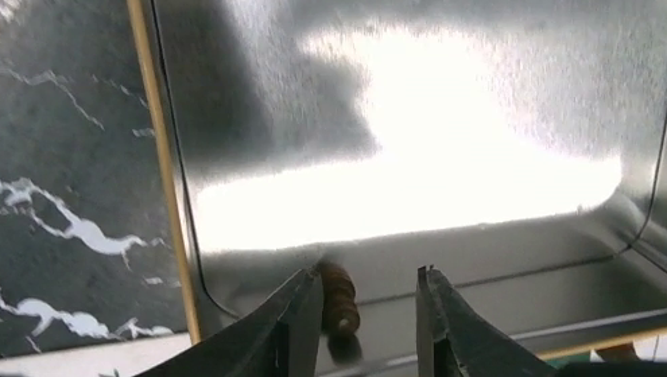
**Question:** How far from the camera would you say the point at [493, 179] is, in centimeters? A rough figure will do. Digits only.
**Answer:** 22

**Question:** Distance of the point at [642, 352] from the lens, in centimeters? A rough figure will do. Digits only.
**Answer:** 27

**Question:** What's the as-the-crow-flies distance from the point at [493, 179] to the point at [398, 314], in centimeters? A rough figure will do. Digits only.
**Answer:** 6

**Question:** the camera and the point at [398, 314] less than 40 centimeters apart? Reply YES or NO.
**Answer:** YES

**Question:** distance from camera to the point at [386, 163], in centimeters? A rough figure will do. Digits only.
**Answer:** 21

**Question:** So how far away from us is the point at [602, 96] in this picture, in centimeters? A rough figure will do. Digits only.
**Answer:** 21

